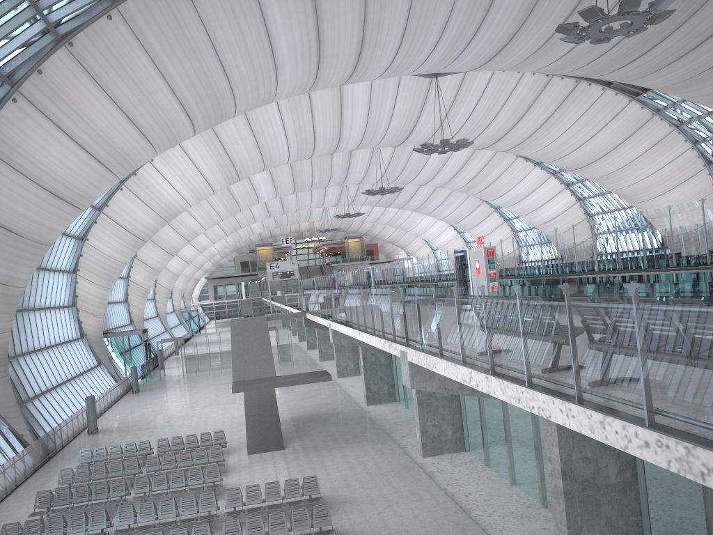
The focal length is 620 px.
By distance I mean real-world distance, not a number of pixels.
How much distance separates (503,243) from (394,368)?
475 inches

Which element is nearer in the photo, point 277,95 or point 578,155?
point 277,95

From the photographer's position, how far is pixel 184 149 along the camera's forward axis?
1568 inches

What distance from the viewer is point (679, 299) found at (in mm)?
4022

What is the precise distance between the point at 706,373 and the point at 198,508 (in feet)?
52.5

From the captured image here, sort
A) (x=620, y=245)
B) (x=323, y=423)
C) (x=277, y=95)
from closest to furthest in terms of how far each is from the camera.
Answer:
(x=620, y=245) → (x=323, y=423) → (x=277, y=95)

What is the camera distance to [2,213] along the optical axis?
23.6 m

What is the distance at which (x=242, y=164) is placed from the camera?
44189 mm

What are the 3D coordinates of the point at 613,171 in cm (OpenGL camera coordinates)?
(2117, 788, -5080)

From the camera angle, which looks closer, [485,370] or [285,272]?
[485,370]

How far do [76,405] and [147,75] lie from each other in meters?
20.4

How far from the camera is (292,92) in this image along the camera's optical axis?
30.6 m

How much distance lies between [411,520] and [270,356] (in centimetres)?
1107

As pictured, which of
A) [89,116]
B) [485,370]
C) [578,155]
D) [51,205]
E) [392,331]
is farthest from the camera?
[578,155]

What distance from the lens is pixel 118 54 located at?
22030 mm

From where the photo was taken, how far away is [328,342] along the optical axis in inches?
2011

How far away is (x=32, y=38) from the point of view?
1928cm

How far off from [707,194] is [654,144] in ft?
21.7

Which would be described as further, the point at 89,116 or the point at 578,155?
the point at 578,155

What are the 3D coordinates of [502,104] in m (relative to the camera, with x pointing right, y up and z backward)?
(10.52, 11.78, -44.53)

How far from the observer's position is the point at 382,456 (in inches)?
856

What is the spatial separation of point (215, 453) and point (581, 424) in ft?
60.7

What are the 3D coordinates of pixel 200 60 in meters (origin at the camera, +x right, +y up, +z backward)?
(-6.05, 8.05, -23.99)
